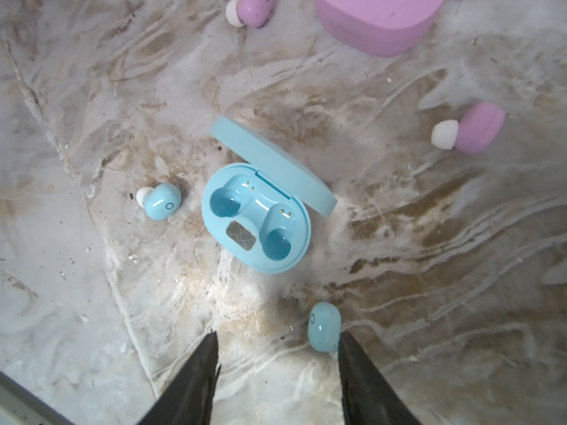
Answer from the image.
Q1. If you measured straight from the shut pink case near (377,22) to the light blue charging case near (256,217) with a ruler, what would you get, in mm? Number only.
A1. 96

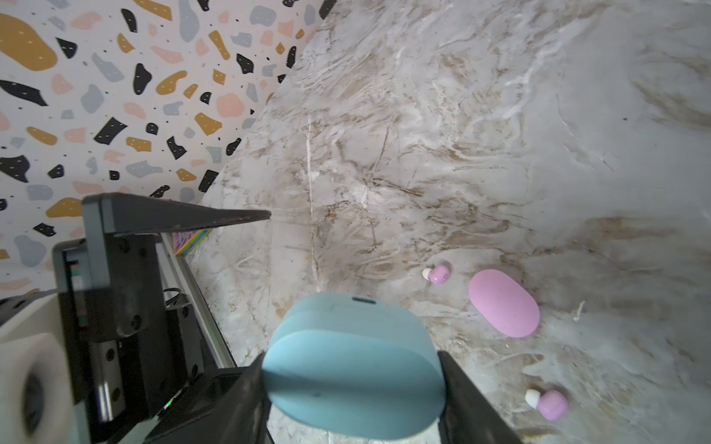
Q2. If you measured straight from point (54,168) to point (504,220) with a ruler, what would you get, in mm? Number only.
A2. 718

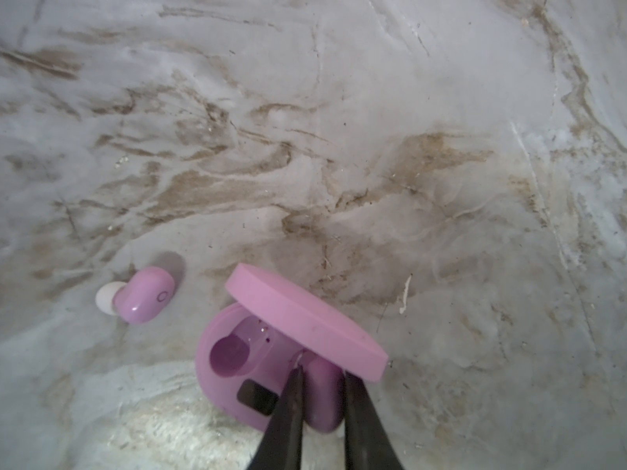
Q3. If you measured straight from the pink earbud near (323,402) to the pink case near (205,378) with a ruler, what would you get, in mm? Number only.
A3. 45

